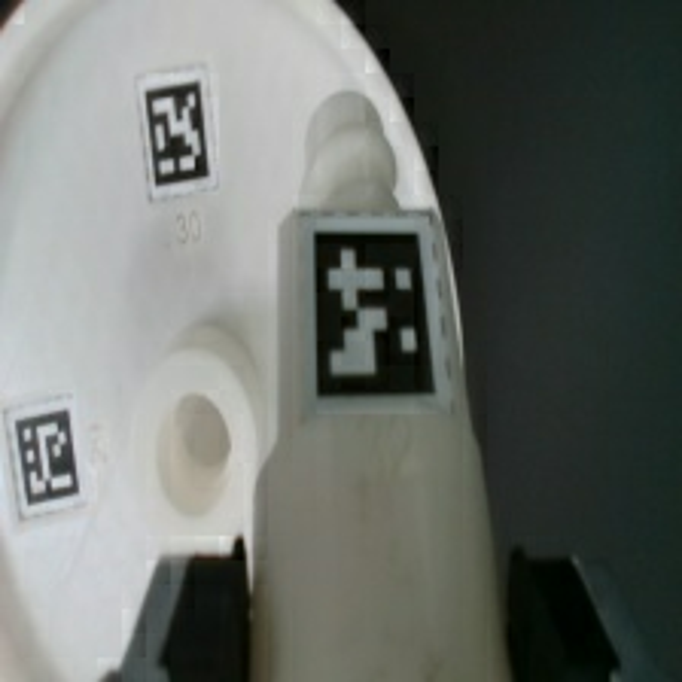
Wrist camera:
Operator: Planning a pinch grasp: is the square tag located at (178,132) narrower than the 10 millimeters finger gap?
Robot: Nope
